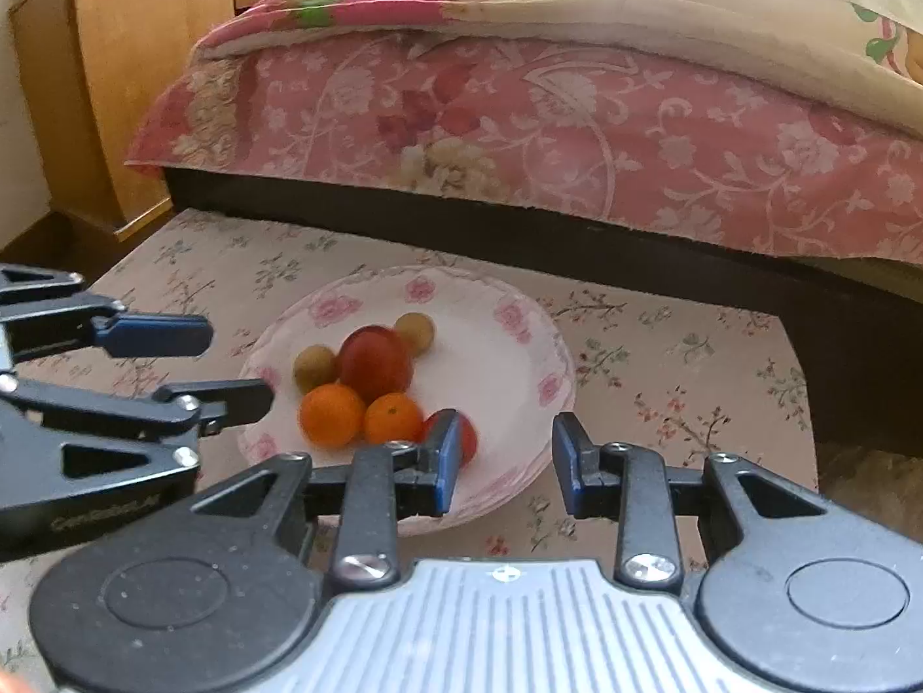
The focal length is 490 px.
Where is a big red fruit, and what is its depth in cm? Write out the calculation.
Location: (375, 364)
Edges: (360, 328), (383, 394)
Span in pixels = sqrt((383 - 360)**2 + (394 - 328)**2) = 70 px
True span ~ 3.7 cm
Depth = focal length * true span / span in pixels = 490 * 3.7 / 70 = 25.9 cm
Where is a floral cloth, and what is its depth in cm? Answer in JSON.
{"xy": [688, 379], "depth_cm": 28.2}
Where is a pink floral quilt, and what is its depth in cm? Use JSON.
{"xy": [637, 139], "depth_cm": 29.1}
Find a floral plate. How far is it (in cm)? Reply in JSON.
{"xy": [499, 361], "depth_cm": 28.2}
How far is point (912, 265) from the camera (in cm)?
25.7
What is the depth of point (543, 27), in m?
0.280
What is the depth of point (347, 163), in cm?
35.8
